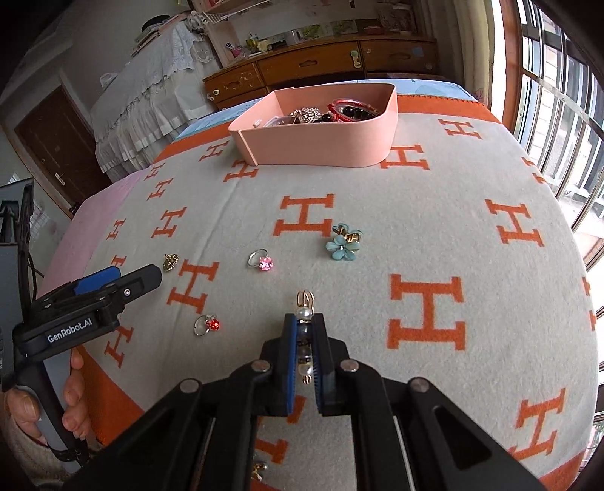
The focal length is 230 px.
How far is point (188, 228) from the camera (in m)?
0.22
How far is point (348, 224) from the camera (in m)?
0.16
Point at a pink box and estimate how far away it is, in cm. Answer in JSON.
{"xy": [321, 140], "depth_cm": 18.2}
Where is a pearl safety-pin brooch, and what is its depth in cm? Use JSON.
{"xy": [304, 314], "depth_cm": 12.5}
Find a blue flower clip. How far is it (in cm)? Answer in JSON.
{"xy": [342, 244], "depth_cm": 14.1}
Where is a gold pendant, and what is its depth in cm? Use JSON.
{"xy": [171, 261], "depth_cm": 19.3}
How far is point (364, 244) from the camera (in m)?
0.15
